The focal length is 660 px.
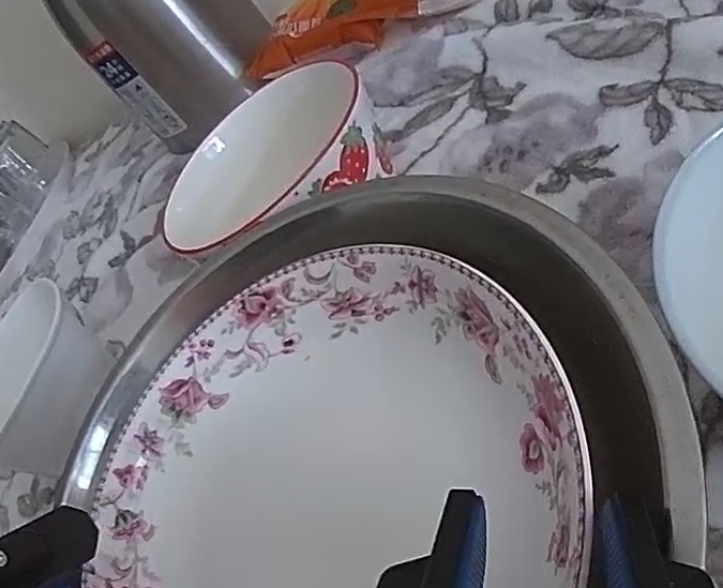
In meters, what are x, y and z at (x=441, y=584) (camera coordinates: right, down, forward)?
(0.010, 0.040, 0.085)

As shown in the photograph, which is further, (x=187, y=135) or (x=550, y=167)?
(x=187, y=135)

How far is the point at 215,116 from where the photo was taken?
0.484 m

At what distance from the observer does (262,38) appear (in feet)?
1.588

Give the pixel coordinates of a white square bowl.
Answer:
(28, 375)

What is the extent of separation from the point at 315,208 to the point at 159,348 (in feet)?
0.269

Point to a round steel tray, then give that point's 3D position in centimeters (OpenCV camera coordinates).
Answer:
(629,311), at (6.0, 0.4, 14.0)

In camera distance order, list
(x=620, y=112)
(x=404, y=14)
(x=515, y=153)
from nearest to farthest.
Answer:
(x=620, y=112) → (x=515, y=153) → (x=404, y=14)

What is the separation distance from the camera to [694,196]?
0.158 metres

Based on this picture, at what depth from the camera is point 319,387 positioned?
0.735ft

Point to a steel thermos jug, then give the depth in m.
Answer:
(136, 11), 0.423 m

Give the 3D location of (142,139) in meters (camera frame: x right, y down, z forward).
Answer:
(-0.218, -0.147, 0.605)

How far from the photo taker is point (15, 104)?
73.5cm

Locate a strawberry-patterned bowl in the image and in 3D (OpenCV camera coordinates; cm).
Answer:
(265,171), at (-5.4, -6.6, 35.3)

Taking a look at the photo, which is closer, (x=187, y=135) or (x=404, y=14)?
(x=404, y=14)

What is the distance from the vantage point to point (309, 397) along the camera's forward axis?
0.738 feet

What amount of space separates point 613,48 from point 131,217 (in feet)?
1.251

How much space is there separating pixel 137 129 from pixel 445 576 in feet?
2.096

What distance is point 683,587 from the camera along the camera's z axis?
0.078 m

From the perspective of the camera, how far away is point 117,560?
21.3cm

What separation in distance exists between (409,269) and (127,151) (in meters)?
0.503
